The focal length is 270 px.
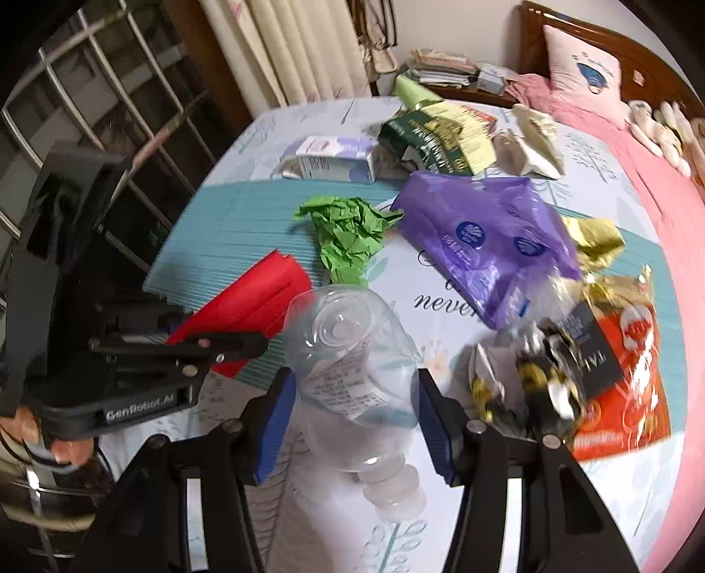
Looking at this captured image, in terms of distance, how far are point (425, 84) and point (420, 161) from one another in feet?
2.795

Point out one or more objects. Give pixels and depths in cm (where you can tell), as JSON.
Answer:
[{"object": "red snack wrapper", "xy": [630, 375]}, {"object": "purple plastic bag", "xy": [485, 234], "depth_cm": 17.8}, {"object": "clear plastic bottle", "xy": [353, 353]}, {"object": "dark green bag", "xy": [432, 137], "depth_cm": 19.0}]

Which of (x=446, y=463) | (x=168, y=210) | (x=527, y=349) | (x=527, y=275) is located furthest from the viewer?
(x=168, y=210)

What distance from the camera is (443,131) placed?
0.627 ft

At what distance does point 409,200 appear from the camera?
0.189m

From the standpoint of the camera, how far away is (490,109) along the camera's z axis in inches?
11.84

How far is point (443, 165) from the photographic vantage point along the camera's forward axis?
19.9 centimetres

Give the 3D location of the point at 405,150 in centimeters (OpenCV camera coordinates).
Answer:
(4.4, -13.0, 20.1)

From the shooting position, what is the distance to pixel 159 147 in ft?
1.340

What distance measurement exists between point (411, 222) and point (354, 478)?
0.192m

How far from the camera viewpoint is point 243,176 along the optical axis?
310 millimetres

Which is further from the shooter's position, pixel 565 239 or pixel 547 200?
pixel 547 200

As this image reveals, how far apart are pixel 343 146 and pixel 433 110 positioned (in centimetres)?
9.9

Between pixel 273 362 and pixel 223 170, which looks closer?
pixel 273 362

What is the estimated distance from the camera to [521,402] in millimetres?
113

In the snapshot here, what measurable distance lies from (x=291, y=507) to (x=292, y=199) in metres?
0.281

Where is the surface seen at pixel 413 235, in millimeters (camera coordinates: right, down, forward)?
(48, -55, 210)

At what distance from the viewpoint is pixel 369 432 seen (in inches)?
4.24
